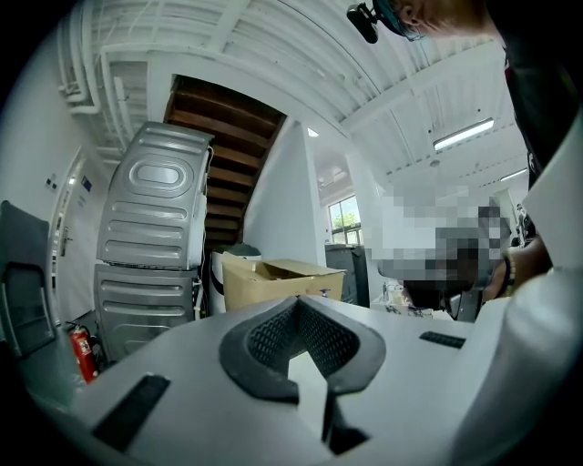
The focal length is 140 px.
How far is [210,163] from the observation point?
144.1 cm

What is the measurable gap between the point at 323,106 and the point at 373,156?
138.3 centimetres

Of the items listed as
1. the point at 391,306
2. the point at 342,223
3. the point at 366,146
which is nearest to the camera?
the point at 391,306

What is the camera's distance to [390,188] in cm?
280.0

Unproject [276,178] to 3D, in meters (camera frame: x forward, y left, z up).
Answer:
(1.606, 0.188, 0.633)

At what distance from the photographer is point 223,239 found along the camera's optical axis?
2.196m

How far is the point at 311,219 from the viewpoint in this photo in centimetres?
107.7

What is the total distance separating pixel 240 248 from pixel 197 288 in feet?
2.472

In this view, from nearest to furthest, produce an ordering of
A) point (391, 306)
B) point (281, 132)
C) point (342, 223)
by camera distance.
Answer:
point (391, 306)
point (281, 132)
point (342, 223)

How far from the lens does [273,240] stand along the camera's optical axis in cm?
151.4

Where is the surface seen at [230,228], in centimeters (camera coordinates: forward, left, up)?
(214.0, 99.7, 3.1)

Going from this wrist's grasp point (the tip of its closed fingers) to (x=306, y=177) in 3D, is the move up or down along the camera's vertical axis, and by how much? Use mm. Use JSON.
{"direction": "up", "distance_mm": 520}

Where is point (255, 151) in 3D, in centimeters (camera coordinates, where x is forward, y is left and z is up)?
(154.8, 45.3, 99.1)

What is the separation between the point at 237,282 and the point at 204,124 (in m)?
1.555

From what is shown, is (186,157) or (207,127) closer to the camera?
(186,157)

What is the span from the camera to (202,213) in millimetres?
772

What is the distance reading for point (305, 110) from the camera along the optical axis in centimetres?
115.0

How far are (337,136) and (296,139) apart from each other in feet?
1.852

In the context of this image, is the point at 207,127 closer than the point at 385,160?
Yes

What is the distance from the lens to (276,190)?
1578 millimetres

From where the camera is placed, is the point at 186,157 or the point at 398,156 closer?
the point at 186,157

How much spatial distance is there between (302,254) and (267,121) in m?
1.478

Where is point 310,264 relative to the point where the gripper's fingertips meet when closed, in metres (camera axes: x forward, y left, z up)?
(0.863, -0.124, -0.191)

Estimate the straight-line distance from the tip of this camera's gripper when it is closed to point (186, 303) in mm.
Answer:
697

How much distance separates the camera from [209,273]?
1259 millimetres

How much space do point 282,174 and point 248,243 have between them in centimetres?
125.4

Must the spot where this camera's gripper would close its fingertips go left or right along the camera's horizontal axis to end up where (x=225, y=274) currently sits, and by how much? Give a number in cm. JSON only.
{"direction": "left", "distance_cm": 38.0}
